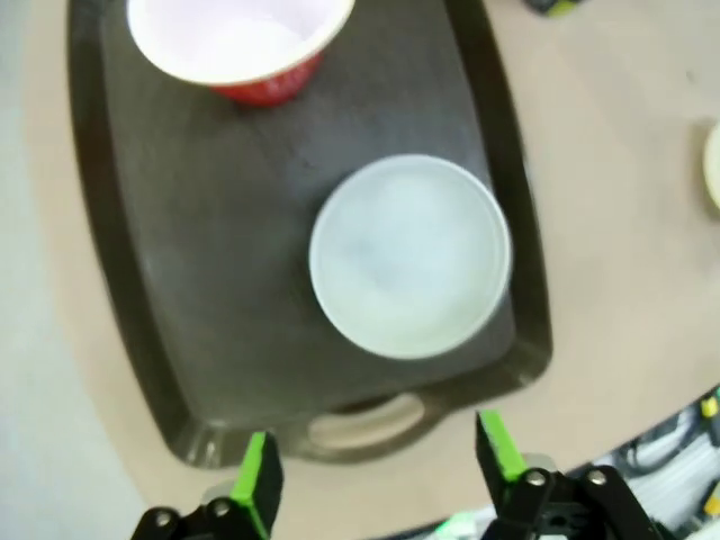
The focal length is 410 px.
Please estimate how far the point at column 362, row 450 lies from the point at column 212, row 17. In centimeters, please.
29.4 centimeters
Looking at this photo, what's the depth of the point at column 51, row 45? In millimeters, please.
214 millimeters
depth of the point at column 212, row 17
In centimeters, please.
20.1 centimeters
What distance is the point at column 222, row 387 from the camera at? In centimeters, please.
27.2 centimeters
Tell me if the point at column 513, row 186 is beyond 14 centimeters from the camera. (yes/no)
yes
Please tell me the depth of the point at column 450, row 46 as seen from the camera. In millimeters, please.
250 millimeters
